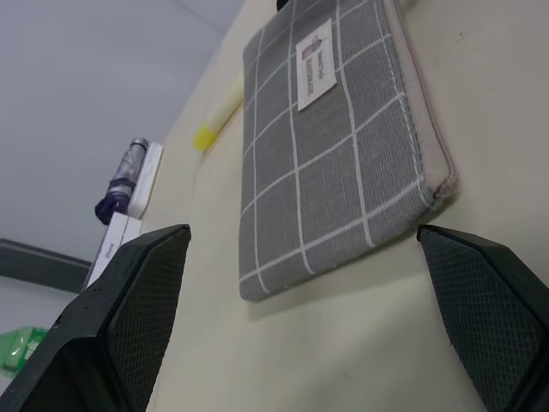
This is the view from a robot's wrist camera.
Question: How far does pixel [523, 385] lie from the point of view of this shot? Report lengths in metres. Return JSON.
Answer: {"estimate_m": 0.061}

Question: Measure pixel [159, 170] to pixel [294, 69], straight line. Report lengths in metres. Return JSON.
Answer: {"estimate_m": 0.509}

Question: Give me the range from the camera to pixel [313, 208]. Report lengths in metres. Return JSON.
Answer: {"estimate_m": 0.145}

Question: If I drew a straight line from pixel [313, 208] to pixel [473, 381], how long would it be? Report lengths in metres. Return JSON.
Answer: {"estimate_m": 0.084}

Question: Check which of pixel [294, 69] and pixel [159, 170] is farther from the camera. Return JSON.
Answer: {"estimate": "pixel [159, 170]"}

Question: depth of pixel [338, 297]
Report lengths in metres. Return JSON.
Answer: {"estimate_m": 0.127}

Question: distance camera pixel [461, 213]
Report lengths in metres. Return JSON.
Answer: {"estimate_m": 0.102}

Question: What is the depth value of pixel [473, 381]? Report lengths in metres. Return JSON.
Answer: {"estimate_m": 0.076}

